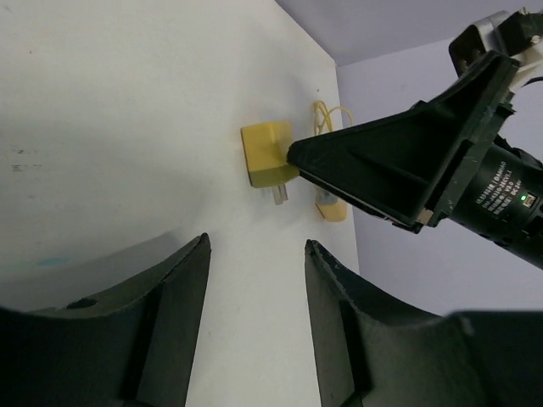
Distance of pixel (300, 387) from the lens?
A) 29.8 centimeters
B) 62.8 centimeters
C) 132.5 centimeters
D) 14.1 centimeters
A
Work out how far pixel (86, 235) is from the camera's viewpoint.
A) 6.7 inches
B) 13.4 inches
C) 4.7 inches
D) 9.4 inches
C
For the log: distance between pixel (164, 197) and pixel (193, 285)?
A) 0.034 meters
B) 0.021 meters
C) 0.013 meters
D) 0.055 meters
D
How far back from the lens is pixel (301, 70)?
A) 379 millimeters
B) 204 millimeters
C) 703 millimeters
A
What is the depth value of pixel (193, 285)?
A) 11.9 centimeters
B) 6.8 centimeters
A
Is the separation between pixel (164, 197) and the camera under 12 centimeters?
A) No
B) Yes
A
